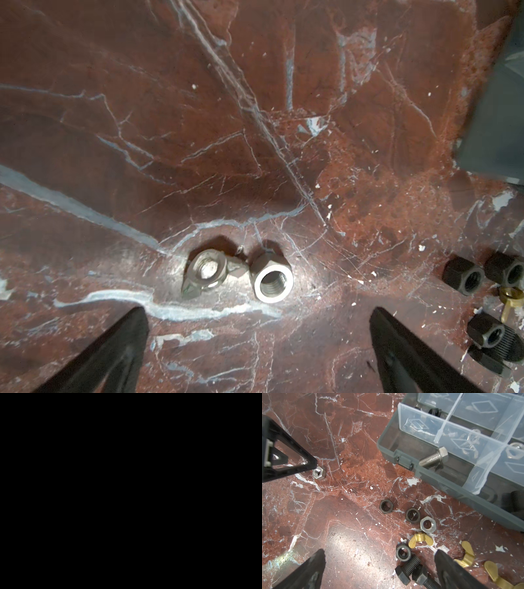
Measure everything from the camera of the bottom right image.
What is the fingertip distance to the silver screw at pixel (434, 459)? about 16 cm
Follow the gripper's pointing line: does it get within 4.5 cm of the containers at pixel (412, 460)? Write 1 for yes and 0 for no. 0
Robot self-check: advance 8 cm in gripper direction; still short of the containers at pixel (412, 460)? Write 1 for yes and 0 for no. 1
